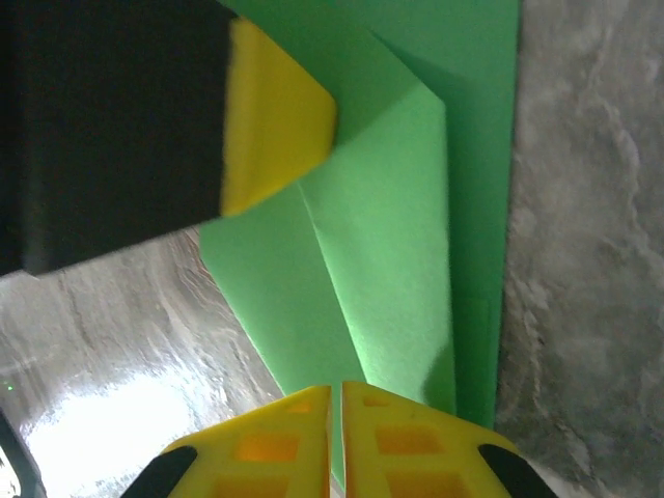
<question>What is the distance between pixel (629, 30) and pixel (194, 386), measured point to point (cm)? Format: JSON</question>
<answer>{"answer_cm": 16.8}</answer>
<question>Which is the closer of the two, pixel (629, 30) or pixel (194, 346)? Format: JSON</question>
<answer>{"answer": "pixel (629, 30)"}</answer>
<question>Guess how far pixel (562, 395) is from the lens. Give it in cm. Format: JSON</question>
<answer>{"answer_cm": 8.3}</answer>
